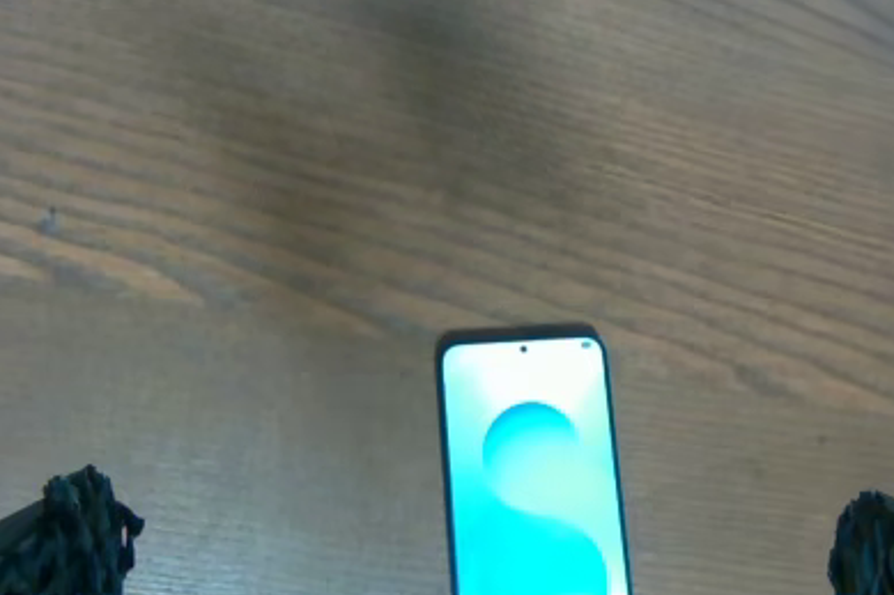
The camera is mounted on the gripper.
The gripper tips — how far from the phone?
0.224 metres.

